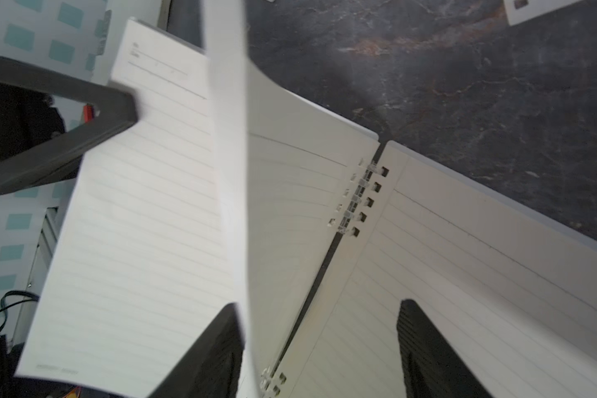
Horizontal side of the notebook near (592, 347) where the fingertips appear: left
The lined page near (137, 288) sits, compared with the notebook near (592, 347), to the left in the photo.
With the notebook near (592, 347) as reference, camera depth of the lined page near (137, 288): farther.
